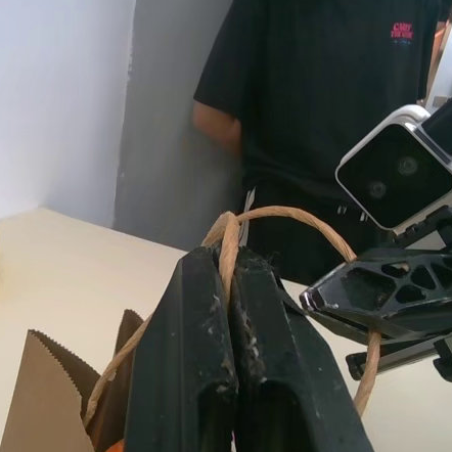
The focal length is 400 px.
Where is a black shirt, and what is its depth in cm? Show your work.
Position in the image: (313, 59)
Opposite edges: (206, 65), (425, 96)
Apparent span = √((425 − 206)² + (96 − 65)²) = 221 px
True span ≈ 49.3 cm
Distance from the camera = focal length × true span / apparent span = 400 × 49.3 / 221 = 89.2 cm
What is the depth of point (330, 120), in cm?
85.3
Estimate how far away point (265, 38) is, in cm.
86.0
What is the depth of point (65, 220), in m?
0.796
